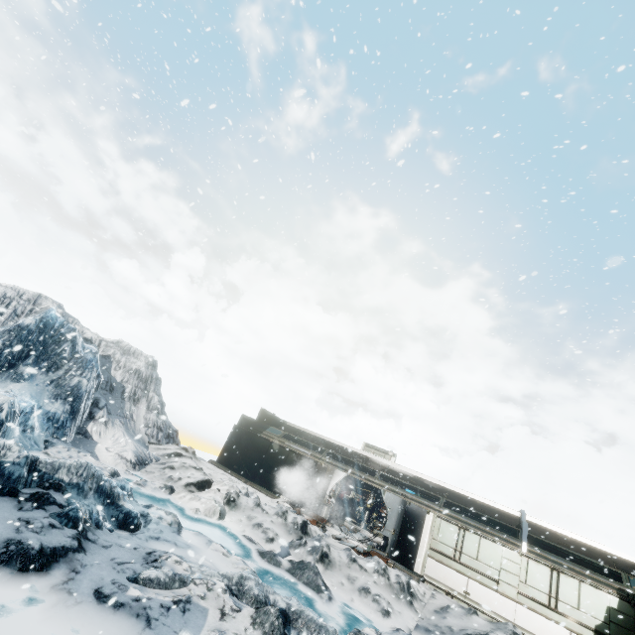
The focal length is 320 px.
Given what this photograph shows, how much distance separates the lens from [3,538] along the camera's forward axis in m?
5.77

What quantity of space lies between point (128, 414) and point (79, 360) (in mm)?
4255

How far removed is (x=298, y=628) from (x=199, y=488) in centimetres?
958

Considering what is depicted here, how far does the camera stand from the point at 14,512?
6504 mm

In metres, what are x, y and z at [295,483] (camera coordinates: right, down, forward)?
(-1.36, 10.15, 19.39)

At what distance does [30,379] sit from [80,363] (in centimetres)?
272

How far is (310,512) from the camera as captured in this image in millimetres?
17672

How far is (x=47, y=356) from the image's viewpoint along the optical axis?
1634 cm

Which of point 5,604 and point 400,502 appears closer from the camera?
point 5,604

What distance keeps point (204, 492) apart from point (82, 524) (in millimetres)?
8513

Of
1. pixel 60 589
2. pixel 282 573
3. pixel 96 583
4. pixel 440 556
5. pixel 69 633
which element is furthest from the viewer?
pixel 440 556

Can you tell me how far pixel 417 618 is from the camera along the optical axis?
11.5 metres

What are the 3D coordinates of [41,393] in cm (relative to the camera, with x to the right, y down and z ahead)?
(-1266, 348, 1455)

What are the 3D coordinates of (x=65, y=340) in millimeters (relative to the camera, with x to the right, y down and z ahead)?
(-14074, 1305, 17766)

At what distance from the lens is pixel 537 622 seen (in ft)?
41.7

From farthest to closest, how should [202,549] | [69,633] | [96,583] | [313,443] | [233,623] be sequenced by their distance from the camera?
[313,443], [202,549], [233,623], [96,583], [69,633]

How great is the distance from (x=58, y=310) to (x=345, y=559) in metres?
21.7

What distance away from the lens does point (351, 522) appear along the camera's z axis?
23.1 meters

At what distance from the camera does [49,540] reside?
20.3ft

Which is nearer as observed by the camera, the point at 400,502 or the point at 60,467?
the point at 60,467

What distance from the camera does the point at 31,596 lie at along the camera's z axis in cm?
522

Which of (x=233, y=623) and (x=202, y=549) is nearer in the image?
(x=233, y=623)

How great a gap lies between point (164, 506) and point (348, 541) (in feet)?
28.7
